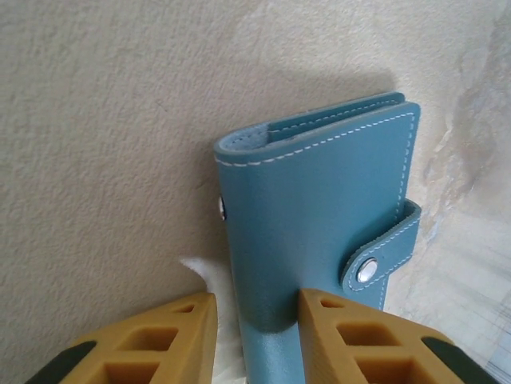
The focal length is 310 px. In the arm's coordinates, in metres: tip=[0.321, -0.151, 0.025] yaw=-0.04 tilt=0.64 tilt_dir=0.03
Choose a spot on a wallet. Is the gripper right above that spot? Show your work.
Wallet: at (315, 207)
Going straight down, the gripper lands at: (254, 303)
Gap right in the image ≈ 0.013 m
Gap up in the image ≈ 0.032 m
Image right, in the arm's axes = (cos(yaw), sin(yaw)) = (cos(-0.04), sin(-0.04)) = (0.999, -0.040)
Image up, in the arm's axes = (-sin(yaw), cos(yaw)) = (0.040, 0.999)
Move = gap right × image right + gap up × image up = 0.013 × (0.999, -0.040) + 0.032 × (0.040, 0.999) = (0.014, 0.031) m
Goal = tip + move = (0.321, -0.151) + (0.014, 0.031) = (0.335, -0.120) m
Distance to move = √(0.014² + 0.031²) = 0.034 m
Lined up (within 0.02 m)? 0.034 ≥ 0.02, so no
